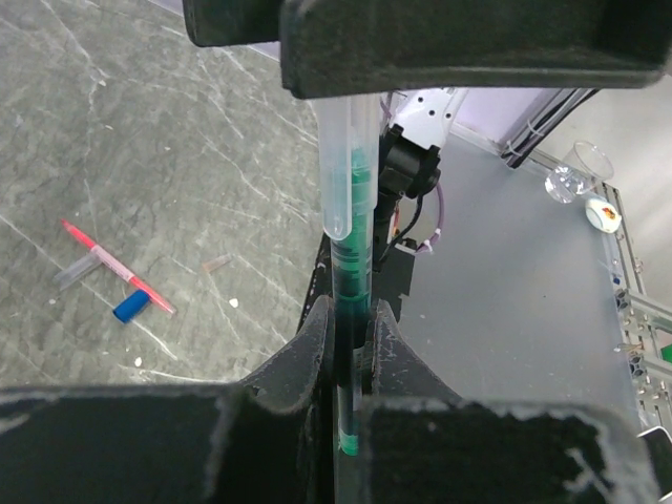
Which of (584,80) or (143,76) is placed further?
(143,76)

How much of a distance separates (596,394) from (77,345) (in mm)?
625

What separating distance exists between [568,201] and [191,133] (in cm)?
65.6

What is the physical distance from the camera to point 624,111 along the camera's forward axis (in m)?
0.91

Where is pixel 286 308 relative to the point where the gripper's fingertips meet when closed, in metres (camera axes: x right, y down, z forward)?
(-0.062, 0.044, 0.360)

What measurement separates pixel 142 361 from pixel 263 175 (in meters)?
0.27

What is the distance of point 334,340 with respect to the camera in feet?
0.34

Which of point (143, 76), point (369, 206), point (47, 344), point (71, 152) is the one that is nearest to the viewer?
point (369, 206)

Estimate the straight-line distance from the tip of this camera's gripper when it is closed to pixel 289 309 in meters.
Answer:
0.37

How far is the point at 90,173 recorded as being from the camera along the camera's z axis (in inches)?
20.35

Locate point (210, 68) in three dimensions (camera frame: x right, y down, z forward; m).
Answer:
(-0.179, -0.264, 0.673)

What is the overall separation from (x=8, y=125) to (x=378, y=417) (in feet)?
2.02

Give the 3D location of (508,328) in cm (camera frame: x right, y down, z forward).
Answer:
(23.7, 10.5, 60.2)

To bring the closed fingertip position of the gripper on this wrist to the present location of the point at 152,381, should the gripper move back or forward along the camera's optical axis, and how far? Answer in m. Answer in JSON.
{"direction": "forward", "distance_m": 0.275}

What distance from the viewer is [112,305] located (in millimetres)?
450

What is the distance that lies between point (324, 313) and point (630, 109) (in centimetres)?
105.3

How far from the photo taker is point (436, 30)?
6.6cm

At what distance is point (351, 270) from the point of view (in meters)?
0.11

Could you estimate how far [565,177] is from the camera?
2.629ft

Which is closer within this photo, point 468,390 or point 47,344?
point 47,344

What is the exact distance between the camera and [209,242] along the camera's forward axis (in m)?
0.52

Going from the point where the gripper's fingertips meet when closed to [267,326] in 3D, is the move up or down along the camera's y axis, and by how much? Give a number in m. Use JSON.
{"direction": "down", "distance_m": 0.060}

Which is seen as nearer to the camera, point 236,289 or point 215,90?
point 236,289

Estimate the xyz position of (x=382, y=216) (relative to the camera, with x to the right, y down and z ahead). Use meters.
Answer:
(0.062, -0.046, 0.588)

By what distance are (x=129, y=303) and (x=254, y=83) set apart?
0.39 metres

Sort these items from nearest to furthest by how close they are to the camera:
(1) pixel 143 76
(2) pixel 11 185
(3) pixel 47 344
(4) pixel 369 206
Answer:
(4) pixel 369 206 → (3) pixel 47 344 → (2) pixel 11 185 → (1) pixel 143 76

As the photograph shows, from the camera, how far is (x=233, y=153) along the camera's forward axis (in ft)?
1.97
